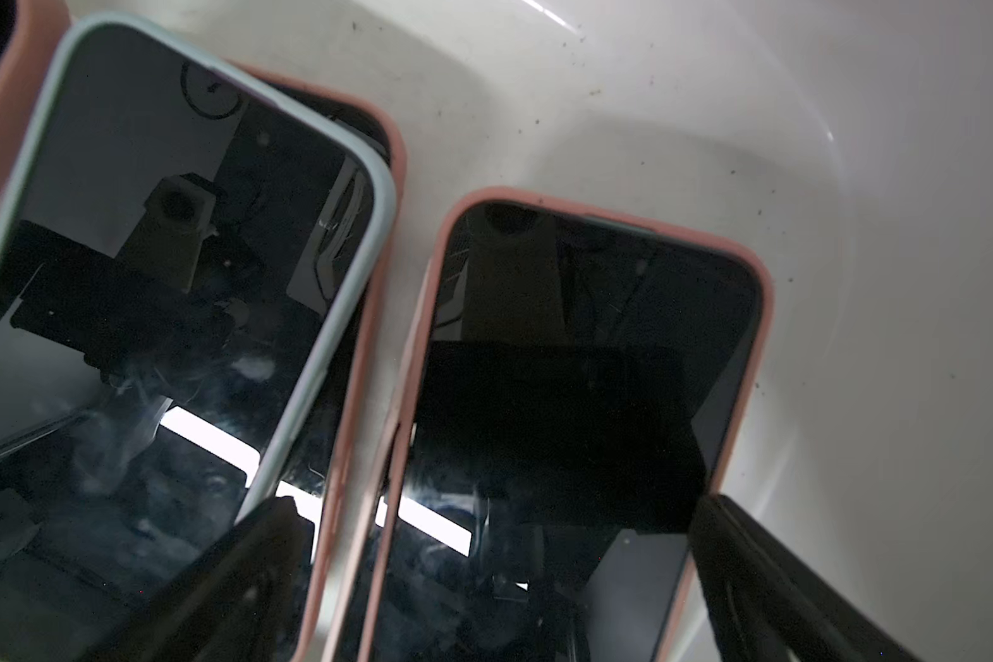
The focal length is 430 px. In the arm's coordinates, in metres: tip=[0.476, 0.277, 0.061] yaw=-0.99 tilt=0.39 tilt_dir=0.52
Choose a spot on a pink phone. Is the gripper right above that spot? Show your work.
Pink phone: pixel (552, 573)
Spot straight below the gripper: (486, 517)
Error right in the image: about 0.015 m
Error up in the image: about -0.013 m
Image right, in the arm's axes = (cos(yaw), sin(yaw)) = (cos(-0.99), sin(-0.99)) = (0.549, -0.836)
Image up, in the arm's axes = (-sin(yaw), cos(yaw)) = (0.836, 0.549)
Move = error right * image right + error up * image up = 0.015 * (0.549, -0.836) + (-0.013) * (0.836, 0.549) = (-0.003, -0.020) m
Goal = tip + move = (0.476, 0.277) + (-0.003, -0.020) = (0.473, 0.257) m
Distance to move = sqrt((-0.003)^2 + (-0.020)^2) = 0.02022 m
Lined up (within 0.02 m)? 0.02022 >= 0.02, so no
